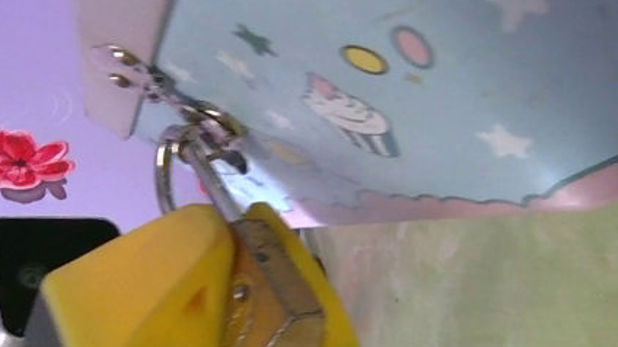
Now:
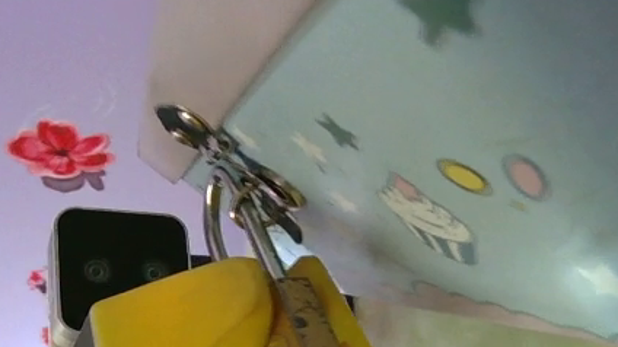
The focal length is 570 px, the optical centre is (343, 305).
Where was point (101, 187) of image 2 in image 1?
[63, 195]
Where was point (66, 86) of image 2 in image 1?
[19, 95]
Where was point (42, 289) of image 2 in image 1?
hidden
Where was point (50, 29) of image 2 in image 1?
out of view
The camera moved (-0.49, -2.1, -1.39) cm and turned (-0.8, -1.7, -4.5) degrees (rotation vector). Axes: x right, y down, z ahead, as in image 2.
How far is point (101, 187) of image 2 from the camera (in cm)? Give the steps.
Same point in image 1: (63, 195)
Lens distortion: small
Corrected for the turn = (63, 195) rotated by (0.8, 1.7, 4.5) degrees = (93, 168)
Shift in y = 168 − 187 = -19 px
Pixels from centre = 168 − 305 = -137 px
Depth = (focal length × move down − pixels from centre × move ahead) ÷ shift = (570 × (-2.1) − (-137) × (-1.39)) ÷ (-19) = (-1197 − 190.43) ÷ (-19) = -1387.43 ÷ (-19) = 73.0 cm
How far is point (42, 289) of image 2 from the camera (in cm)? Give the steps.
Same point in image 1: hidden, so can't triangulate
Depth ≈ 71.0 cm
